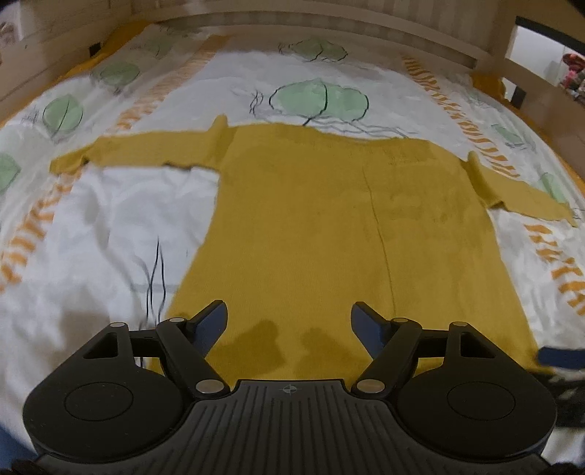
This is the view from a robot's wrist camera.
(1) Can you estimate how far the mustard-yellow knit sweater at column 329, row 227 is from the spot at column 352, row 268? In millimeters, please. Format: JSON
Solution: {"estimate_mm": 58}
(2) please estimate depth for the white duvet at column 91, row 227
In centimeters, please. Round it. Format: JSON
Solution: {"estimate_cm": 26}
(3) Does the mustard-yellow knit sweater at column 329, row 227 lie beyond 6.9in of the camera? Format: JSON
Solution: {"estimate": true}
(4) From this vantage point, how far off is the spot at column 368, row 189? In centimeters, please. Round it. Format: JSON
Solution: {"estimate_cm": 35}
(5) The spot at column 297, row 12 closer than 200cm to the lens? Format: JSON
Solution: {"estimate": true}
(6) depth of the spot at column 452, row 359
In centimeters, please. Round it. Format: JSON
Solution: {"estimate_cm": 7}
